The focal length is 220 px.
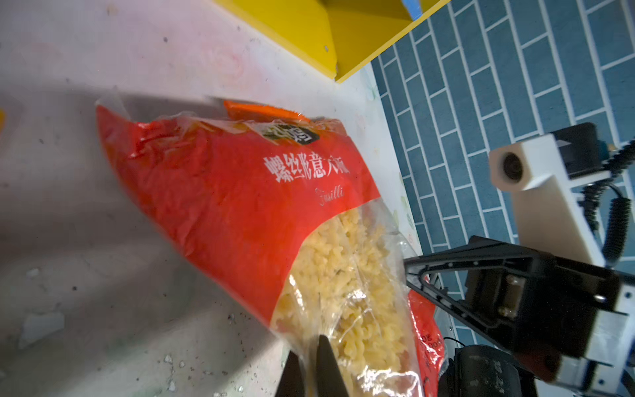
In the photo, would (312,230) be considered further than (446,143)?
No

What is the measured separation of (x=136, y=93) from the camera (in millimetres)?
159

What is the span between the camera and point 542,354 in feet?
0.394

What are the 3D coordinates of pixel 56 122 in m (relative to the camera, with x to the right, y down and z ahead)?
(-0.143, -0.051, 0.126)

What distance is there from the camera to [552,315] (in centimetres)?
12.0

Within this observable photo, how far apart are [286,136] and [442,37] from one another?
587mm

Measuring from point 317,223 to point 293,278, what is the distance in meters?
0.031

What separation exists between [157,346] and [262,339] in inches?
3.13

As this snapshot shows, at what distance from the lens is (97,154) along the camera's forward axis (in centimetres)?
13.7

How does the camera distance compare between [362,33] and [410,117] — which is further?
[410,117]

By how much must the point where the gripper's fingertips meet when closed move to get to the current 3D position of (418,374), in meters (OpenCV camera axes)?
(0.059, 0.027, 0.024)

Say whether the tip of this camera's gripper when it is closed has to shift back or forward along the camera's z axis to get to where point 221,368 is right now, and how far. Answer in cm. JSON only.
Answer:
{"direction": "forward", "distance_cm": 7.1}

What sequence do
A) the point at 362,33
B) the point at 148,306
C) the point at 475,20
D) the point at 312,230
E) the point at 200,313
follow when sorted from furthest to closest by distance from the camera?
the point at 475,20
the point at 362,33
the point at 200,313
the point at 148,306
the point at 312,230

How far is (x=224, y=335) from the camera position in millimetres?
171

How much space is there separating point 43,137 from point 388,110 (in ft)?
2.139

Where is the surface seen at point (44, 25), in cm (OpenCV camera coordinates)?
(-15.5, -10.6, 13.2)

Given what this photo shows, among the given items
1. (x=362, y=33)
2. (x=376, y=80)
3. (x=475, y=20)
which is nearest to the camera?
(x=362, y=33)

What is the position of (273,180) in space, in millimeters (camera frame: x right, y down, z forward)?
(-18, -17, 113)

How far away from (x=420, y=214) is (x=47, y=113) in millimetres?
672

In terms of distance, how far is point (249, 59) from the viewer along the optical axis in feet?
0.810

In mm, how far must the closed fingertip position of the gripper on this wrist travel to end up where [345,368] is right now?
19

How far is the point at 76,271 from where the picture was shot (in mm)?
121

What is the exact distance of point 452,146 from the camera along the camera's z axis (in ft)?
1.774

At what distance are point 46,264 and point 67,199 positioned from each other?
0.033m

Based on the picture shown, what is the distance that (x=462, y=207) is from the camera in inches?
21.76

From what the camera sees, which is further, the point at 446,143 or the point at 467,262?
the point at 446,143

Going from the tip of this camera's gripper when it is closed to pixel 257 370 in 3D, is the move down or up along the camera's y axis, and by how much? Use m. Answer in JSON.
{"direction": "down", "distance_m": 0.067}
